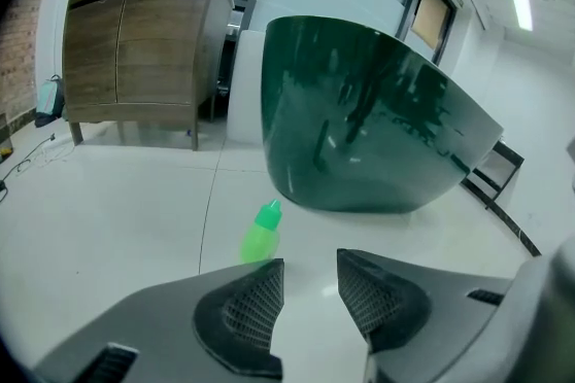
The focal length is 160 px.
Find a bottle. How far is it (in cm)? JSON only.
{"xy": [261, 241], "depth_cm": 18.6}
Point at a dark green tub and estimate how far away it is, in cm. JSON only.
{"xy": [366, 128], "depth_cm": 31.6}
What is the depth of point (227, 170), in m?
0.58
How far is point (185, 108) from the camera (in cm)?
49.3
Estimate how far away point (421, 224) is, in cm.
67.5
